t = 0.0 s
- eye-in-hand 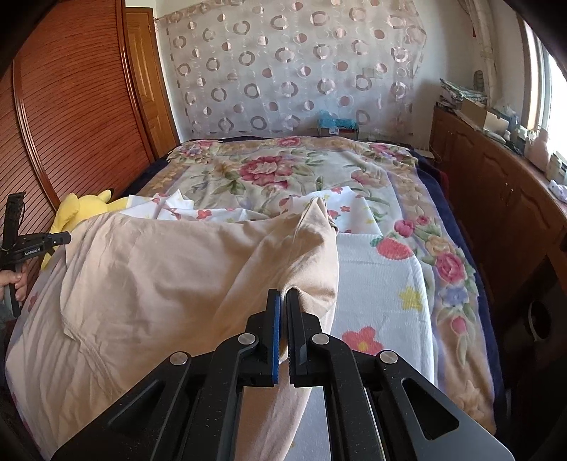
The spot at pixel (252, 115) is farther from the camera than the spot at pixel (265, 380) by 162.7 cm.
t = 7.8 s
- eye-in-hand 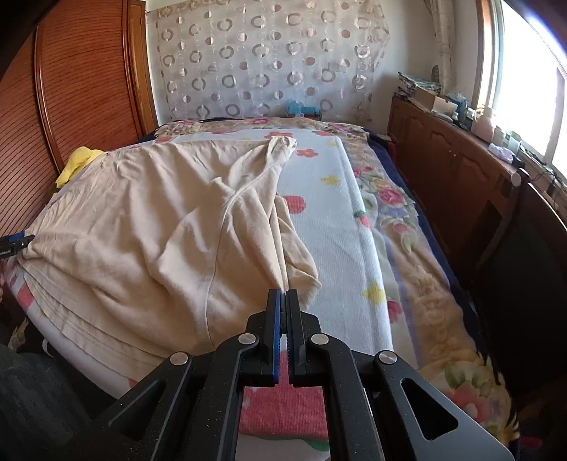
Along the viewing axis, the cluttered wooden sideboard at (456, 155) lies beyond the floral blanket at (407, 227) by 26.3 cm.
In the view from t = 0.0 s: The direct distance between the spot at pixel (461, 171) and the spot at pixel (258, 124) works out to 167.3 cm.
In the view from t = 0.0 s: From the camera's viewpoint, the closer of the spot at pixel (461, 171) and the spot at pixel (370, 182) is the spot at pixel (370, 182).
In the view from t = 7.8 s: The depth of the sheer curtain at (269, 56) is 143.1 cm.
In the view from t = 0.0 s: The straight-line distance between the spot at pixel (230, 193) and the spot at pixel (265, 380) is 88.7 cm.
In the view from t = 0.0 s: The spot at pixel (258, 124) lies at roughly 175.2 cm from the camera.
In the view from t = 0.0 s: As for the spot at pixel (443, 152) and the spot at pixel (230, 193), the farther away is the spot at pixel (443, 152).
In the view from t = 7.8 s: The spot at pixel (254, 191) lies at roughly 20.1 cm from the camera.
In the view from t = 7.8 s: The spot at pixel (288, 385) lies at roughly 11.3 cm from the camera.
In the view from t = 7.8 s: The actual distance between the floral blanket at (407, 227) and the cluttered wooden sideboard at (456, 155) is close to 78.1 cm.
